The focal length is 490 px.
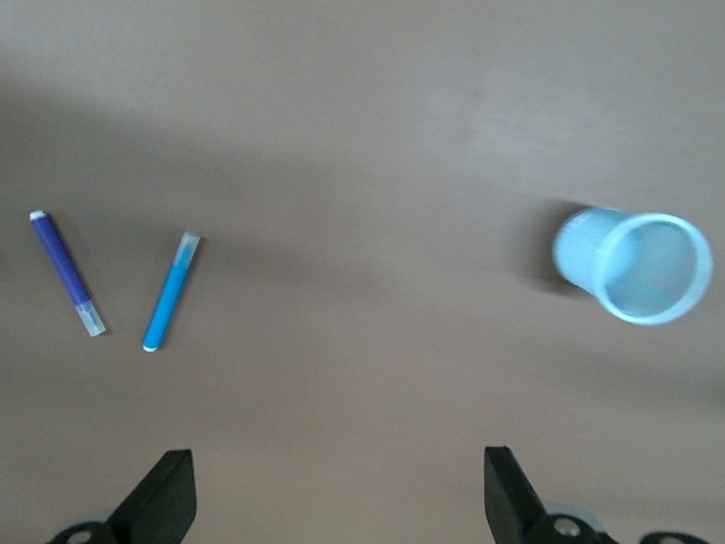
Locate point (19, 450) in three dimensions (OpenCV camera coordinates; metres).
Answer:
(-0.383, 0.199, 0.551)

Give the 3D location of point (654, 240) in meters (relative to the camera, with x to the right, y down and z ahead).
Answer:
(0.265, -0.029, 0.439)

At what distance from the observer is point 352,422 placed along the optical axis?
0.531 meters

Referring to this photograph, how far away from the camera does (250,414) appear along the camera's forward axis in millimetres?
532

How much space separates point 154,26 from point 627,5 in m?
0.413

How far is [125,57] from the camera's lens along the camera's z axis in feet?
1.455

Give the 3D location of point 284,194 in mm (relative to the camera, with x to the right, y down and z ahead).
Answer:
(-73, -74, 470)

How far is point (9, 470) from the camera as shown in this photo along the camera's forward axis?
0.559 metres

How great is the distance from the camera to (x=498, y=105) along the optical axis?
445 millimetres

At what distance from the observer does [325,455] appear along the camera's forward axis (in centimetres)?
54.2

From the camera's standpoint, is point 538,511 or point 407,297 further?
point 407,297

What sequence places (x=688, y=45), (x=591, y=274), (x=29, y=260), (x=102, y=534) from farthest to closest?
(x=29, y=260), (x=688, y=45), (x=591, y=274), (x=102, y=534)

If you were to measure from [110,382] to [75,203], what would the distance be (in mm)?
191

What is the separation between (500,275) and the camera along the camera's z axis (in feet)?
1.592

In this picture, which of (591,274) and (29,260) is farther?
(29,260)

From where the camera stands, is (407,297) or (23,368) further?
(23,368)

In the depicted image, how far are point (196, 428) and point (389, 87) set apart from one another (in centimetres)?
40.5

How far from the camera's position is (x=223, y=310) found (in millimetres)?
502

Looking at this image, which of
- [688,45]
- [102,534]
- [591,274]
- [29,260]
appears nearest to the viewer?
[102,534]

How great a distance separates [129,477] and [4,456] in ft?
0.459

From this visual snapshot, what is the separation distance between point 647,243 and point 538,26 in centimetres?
22.1

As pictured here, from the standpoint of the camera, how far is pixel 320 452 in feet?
1.777

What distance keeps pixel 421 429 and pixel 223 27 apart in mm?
439
